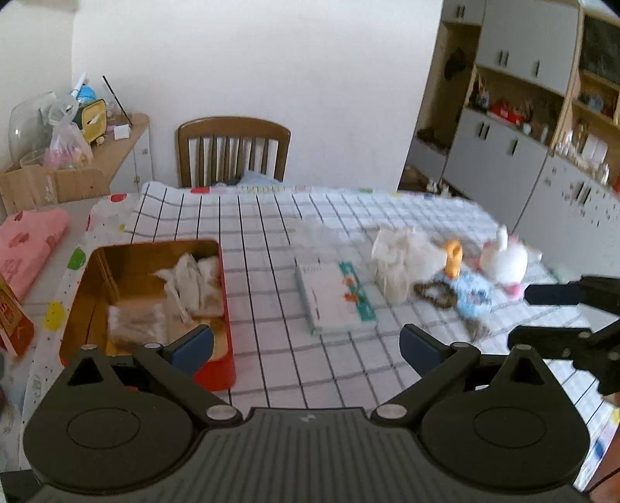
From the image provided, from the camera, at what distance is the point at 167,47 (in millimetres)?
804

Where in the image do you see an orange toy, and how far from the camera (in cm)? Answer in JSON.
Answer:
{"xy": [453, 257], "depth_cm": 50.6}

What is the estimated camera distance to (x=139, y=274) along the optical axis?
367 millimetres

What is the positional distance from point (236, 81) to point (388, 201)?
32.34 inches

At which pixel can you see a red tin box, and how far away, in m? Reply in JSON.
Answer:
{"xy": [217, 371], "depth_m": 0.247}

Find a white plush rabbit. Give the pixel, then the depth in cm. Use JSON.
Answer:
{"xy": [503, 259], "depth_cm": 45.4}

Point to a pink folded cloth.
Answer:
(27,243)

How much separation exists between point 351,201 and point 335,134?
2.622ft

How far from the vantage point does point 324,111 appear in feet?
3.946

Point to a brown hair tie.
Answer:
(432, 294)

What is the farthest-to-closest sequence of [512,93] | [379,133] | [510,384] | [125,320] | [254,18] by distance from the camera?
[512,93] → [379,133] → [254,18] → [125,320] → [510,384]

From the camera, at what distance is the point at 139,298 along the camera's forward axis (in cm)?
35.8

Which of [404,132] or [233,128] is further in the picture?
[404,132]

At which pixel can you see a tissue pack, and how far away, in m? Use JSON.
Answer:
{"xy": [335, 295], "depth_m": 0.381}

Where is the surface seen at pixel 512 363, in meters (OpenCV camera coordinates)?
(0.064, 0.033, 0.069)

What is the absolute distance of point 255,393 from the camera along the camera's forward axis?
0.921 feet

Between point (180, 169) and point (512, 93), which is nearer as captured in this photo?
point (180, 169)

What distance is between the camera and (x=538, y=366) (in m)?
0.062

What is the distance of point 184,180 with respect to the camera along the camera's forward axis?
3.766 feet

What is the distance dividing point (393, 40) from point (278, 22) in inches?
21.57

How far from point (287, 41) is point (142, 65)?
0.597 metres

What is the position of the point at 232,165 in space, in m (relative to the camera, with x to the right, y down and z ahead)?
(-0.327, -0.407, 1.188)

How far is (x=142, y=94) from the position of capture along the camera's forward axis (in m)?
0.892
